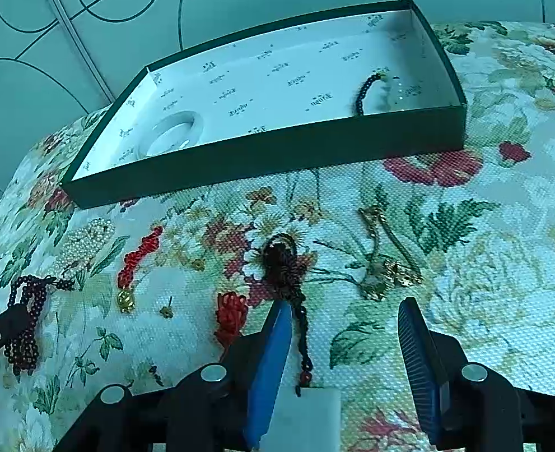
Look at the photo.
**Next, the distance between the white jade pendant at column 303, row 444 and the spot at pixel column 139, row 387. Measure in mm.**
100

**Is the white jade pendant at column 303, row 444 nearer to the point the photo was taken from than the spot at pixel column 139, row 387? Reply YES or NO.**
YES

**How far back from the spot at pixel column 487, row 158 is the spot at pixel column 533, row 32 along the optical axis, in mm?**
75

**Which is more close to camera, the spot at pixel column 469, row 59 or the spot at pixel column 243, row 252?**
spot at pixel column 243, row 252

